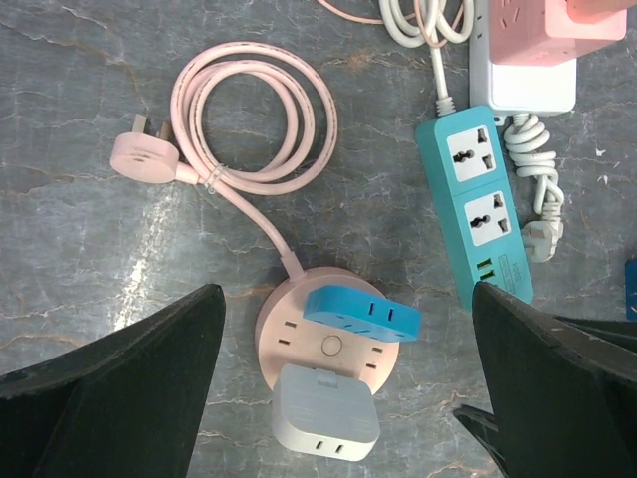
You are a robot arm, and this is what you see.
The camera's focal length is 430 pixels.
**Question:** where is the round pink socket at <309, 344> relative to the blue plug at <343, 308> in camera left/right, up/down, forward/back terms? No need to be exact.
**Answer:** Left: 2 cm, down: 3 cm and forward: 5 cm

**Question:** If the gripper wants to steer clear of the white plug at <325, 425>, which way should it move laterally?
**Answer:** Right

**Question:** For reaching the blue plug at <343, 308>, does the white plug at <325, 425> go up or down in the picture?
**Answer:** Up

